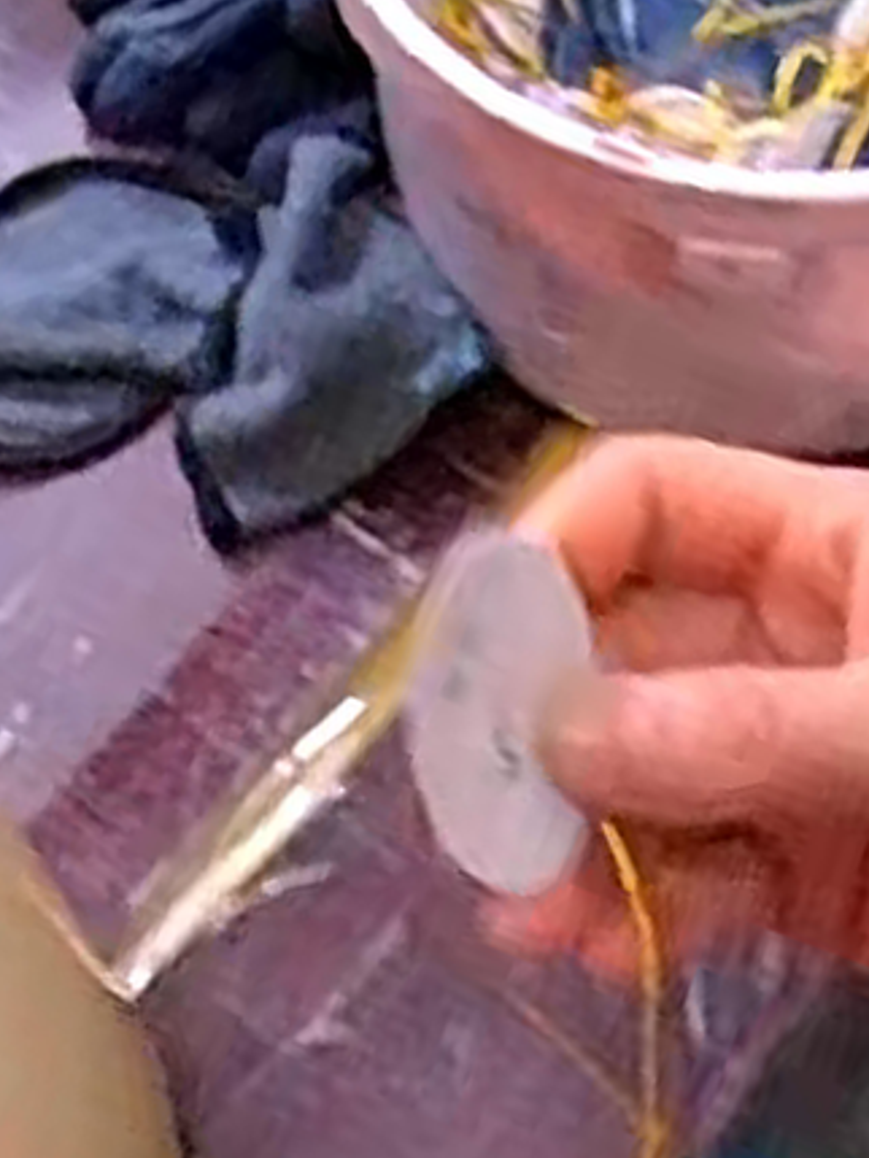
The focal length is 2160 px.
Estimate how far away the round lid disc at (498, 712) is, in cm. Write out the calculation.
Endpoints: (502, 525), (489, 895)
True size ≈ 5.2 cm
Size in pixels = √((502 − 489)² + (895 − 525)²) = 370 px
Distance from the camera = focal length × true size / size in pixels = 2160 × 5.2 / 370 = 30.4 cm
